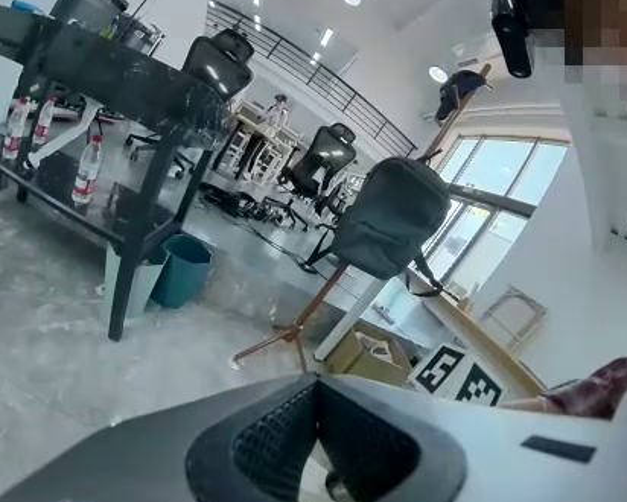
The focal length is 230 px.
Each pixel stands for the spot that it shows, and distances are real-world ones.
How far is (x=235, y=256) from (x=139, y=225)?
0.619 m

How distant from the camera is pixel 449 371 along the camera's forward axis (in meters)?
0.194

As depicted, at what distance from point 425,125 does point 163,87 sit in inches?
298.64

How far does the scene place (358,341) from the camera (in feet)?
3.727

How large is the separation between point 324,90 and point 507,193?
5.223 metres

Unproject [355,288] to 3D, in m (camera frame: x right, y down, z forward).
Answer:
(0.355, 0.316, 1.909)

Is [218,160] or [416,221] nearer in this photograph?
[416,221]

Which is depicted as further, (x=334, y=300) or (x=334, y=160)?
(x=334, y=160)

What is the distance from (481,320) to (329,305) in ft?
10.635

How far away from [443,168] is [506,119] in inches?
83.09

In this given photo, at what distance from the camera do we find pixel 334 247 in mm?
824

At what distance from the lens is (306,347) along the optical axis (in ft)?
4.437

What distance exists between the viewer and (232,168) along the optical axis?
3.887 metres

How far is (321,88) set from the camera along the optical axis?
5620 millimetres

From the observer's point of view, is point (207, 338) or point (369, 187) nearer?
point (369, 187)

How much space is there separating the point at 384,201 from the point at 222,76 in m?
1.595

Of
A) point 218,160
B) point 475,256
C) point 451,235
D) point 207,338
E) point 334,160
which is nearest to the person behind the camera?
point 207,338

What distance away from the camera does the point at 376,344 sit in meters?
1.411

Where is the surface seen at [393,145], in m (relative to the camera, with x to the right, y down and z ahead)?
(2.394, -3.207, 6.400)

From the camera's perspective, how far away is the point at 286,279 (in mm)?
1277

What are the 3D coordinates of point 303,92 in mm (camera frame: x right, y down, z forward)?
(-271, -4352, 5591)

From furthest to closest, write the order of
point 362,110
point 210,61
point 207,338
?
point 362,110
point 210,61
point 207,338

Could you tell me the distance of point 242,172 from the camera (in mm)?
3288
